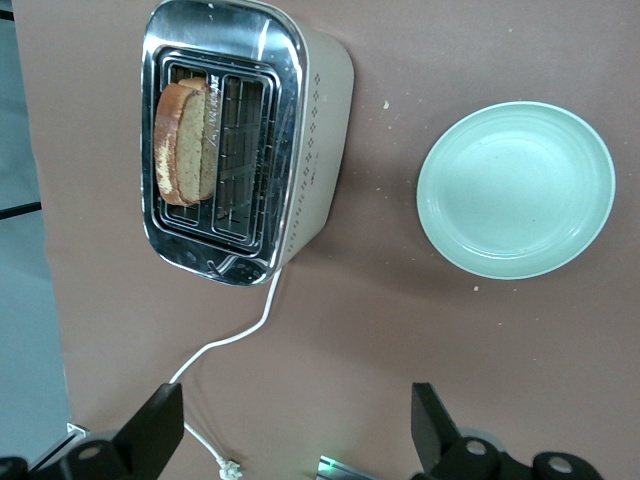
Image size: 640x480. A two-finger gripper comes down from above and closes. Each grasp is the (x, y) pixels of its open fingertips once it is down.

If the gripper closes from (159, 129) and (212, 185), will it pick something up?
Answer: Yes

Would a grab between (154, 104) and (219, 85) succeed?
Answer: Yes

